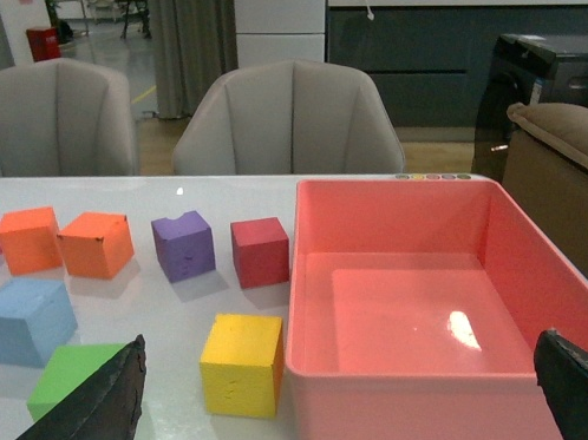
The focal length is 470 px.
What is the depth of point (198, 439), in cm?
38.7
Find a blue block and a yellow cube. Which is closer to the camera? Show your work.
Blue block: at (26, 319), depth: about 42.4 cm
Yellow cube: at (241, 359), depth: about 37.6 cm
Comparison: 37.6 < 42.4
Answer: yellow cube
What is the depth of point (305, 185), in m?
0.590
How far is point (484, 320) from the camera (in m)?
0.507
